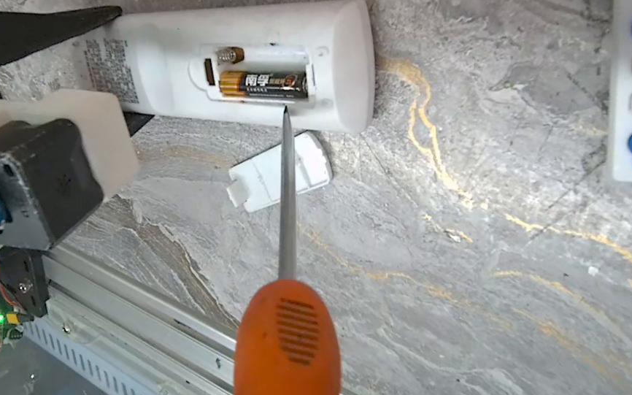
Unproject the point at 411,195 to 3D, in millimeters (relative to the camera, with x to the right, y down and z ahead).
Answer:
(40, -2, 215)

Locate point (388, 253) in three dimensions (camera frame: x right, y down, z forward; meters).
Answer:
(0.032, 0.024, 0.233)

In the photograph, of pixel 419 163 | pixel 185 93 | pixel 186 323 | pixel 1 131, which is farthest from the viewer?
pixel 186 323

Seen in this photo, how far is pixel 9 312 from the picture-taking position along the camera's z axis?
45.5 centimetres

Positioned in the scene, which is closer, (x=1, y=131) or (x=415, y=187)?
(x=1, y=131)

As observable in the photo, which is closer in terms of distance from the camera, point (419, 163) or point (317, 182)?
point (419, 163)

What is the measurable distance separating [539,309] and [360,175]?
0.289ft

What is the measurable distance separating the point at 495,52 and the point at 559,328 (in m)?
0.11

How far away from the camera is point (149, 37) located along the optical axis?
0.23 meters

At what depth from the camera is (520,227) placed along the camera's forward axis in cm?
19.8

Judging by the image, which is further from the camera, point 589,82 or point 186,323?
point 186,323

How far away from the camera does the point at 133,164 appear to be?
0.17 meters

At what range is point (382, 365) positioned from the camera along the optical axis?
0.26 metres

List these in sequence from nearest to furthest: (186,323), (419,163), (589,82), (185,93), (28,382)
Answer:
(589,82) → (419,163) → (185,93) → (186,323) → (28,382)

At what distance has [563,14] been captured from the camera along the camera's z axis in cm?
16.3

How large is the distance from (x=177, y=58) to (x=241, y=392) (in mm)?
175

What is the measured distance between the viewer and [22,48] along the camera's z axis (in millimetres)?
196

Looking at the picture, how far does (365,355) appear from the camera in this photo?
26.4 cm

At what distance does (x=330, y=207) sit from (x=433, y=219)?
0.05 meters

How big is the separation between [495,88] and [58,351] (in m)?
0.44

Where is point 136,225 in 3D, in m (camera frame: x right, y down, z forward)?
(-0.122, 0.017, 0.322)

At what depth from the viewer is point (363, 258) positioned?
0.790 ft
